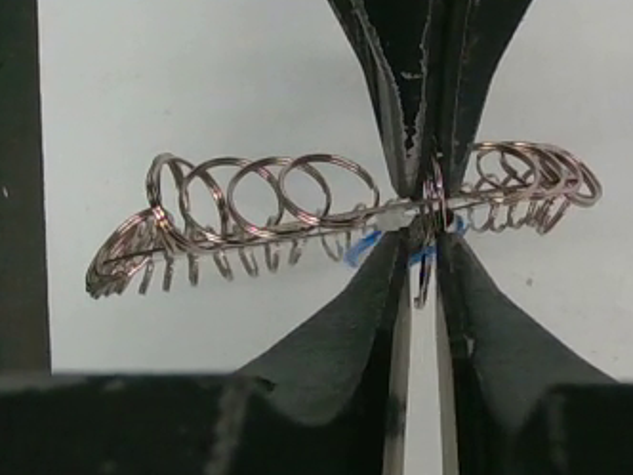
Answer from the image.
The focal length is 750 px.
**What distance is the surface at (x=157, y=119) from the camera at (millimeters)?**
Approximately 381 millimeters.

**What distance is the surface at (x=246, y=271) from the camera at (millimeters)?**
Approximately 382 millimeters.

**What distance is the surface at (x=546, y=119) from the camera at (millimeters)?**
Approximately 424 millimeters.

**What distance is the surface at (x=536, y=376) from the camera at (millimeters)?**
Approximately 79 millimeters.

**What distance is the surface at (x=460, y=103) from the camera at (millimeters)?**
Approximately 134 millimeters.

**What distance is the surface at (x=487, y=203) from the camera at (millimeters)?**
Approximately 175 millimeters.

